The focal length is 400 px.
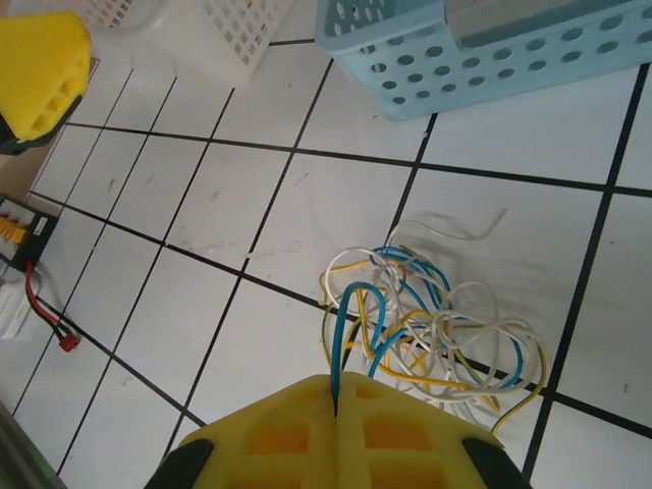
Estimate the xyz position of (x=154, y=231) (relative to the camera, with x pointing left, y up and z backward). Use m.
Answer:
(0.152, 0.015, -0.355)

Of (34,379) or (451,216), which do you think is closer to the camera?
(451,216)

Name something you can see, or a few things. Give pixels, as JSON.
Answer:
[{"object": "cables", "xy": [433, 328]}]

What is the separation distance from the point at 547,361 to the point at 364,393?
0.450 ft

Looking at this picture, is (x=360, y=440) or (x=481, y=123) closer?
(x=360, y=440)

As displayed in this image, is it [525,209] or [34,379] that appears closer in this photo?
[525,209]

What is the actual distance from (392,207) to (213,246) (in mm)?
146

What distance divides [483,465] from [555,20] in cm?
19.2

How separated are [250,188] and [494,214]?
0.18 m

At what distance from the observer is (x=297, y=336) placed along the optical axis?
247mm

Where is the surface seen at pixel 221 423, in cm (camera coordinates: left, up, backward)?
(1.8, -3.0, -7.0)

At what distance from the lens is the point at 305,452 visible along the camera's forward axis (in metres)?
0.06

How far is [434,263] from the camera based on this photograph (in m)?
0.22

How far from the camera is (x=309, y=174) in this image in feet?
0.94

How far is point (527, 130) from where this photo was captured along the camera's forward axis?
0.22 m

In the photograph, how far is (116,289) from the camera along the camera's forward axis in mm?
354

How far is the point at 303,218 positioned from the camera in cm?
27.6

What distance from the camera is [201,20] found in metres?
0.28
